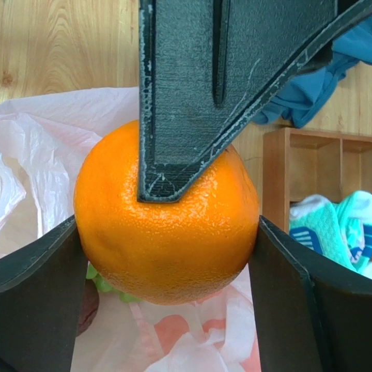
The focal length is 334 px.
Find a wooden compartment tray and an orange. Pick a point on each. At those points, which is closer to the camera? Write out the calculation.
Wooden compartment tray: at (337, 166), depth: about 44.0 cm
Orange: at (165, 221), depth: about 10.8 cm
Comparison: 10.8 < 44.0
Closer to the camera: orange
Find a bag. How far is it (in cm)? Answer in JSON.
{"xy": [10, 177], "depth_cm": 20.0}
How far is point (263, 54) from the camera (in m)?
0.098
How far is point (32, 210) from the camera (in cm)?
20.8
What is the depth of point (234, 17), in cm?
9.6
